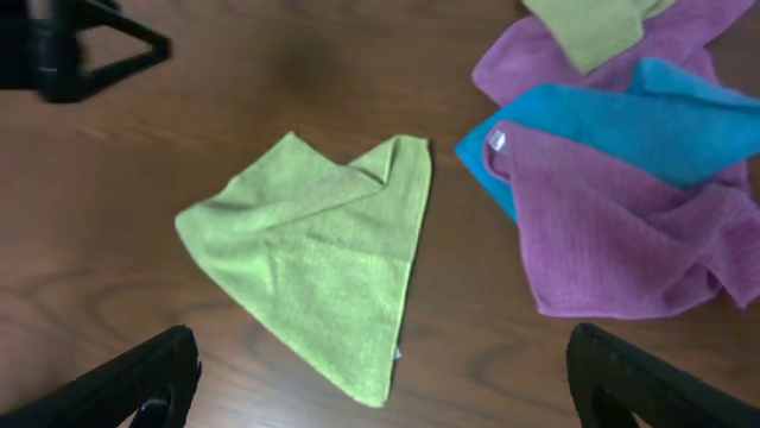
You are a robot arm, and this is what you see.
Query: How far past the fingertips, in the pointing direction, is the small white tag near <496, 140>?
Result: 13.8 in
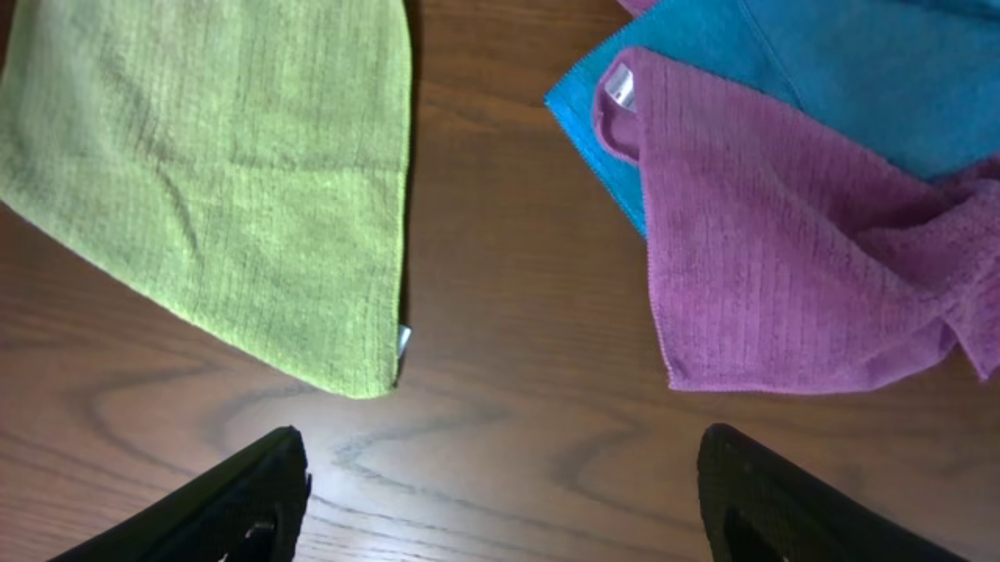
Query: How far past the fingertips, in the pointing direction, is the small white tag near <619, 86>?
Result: 10.2 in
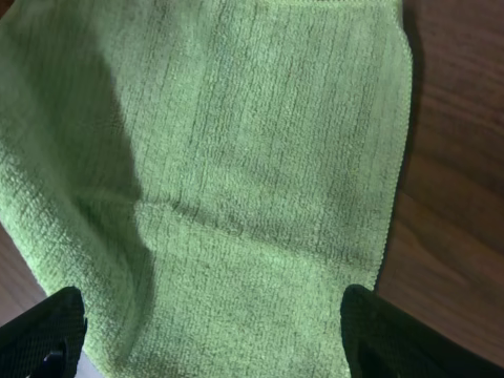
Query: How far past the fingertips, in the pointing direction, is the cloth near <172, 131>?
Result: 5.9 in
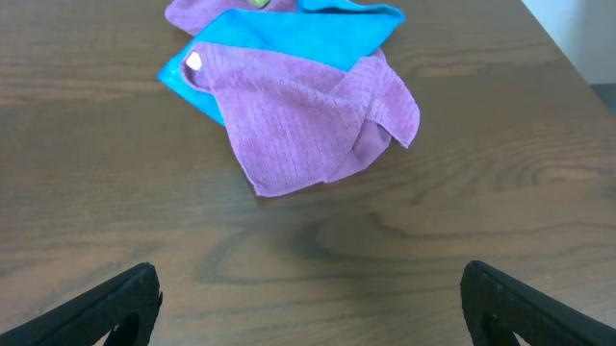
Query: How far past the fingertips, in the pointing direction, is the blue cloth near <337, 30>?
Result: 13.9 in
